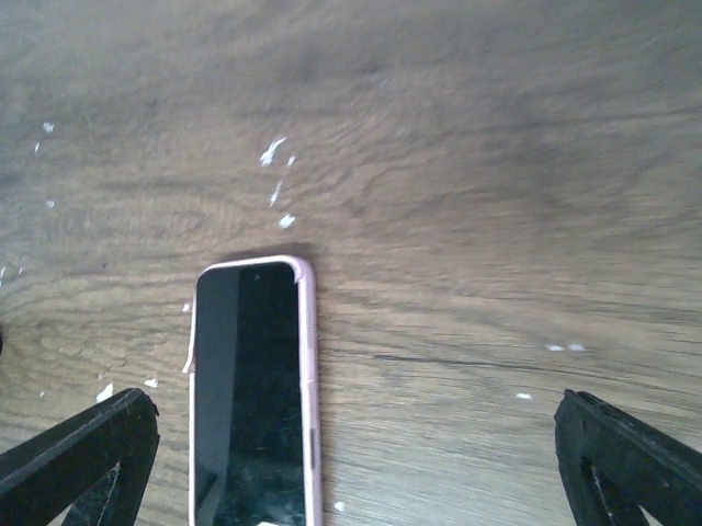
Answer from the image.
Question: After a vertical cut through the gripper's center, which piece, right or left, should I keep to get rid of the phone?
Answer: Right

Question: Which direction, right or left, do you sweep the phone to get it farther from the gripper, as the camera sees it?
Answer: Left

